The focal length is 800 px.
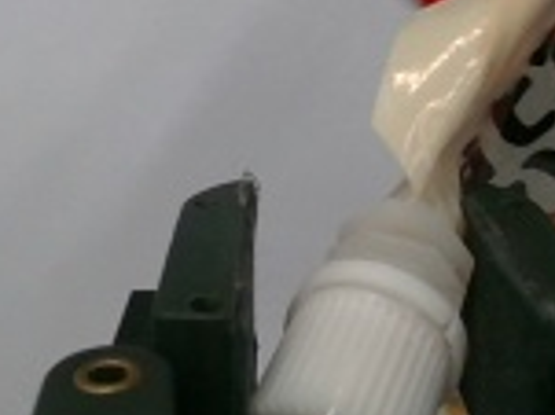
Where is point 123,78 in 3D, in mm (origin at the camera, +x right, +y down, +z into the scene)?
(-57, -47, 293)

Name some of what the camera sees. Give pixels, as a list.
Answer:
- pouch (538, 130)

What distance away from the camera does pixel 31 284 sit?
0.251 metres

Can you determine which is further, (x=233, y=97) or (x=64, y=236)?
(x=233, y=97)

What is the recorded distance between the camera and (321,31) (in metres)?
0.299

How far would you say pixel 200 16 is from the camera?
0.308 metres

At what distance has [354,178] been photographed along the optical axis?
263mm

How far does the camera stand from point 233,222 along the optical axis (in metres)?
0.096

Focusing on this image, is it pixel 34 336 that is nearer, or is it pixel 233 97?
pixel 34 336

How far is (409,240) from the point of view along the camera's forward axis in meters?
0.090

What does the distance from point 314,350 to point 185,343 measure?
0.046 feet

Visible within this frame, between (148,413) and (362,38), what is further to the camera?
(362,38)

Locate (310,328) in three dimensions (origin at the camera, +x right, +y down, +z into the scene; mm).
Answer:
(3, 13, 85)

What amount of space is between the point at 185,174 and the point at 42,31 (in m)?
0.094

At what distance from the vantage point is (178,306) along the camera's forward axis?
78 millimetres

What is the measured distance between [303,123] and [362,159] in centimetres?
2.6

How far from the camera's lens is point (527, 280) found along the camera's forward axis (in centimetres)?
7.9

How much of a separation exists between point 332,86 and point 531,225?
0.200 metres
